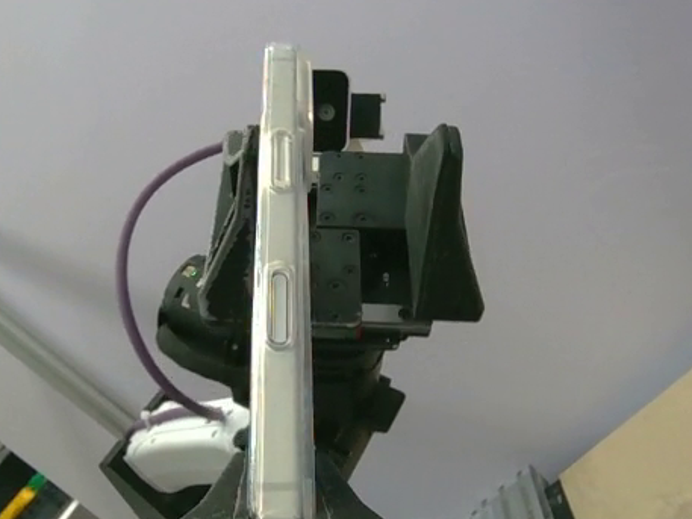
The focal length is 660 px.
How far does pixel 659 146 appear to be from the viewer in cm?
69.0

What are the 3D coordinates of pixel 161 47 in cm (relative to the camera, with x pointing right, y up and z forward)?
(-19.8, 22.6, 70.2)

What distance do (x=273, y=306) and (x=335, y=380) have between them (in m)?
0.211

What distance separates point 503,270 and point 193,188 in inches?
14.09

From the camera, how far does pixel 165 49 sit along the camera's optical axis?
2.304 feet

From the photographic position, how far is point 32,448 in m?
1.074

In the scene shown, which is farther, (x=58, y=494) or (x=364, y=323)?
(x=58, y=494)

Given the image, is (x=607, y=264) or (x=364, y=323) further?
(x=607, y=264)

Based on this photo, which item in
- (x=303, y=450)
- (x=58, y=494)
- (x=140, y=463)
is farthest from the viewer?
(x=58, y=494)

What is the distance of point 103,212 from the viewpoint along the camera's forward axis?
2.490ft

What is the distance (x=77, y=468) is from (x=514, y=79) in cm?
90.9

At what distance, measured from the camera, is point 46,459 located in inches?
42.33

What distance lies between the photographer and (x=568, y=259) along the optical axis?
2.390 feet

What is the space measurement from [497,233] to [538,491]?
12.10 inches

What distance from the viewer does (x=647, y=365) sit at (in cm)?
75.3

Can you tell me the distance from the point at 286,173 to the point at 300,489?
2.56 inches

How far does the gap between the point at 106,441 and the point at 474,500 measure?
23.28 inches

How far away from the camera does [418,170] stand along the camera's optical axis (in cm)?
24.5

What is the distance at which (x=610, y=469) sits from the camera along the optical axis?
0.704 metres

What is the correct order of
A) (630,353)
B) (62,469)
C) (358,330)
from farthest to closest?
(62,469) > (630,353) > (358,330)

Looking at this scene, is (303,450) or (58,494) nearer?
(303,450)

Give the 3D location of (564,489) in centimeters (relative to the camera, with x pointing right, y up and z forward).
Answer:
(24.4, -25.9, 74.2)

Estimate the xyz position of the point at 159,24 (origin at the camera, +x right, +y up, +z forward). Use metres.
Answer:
(-0.198, 0.247, 0.696)
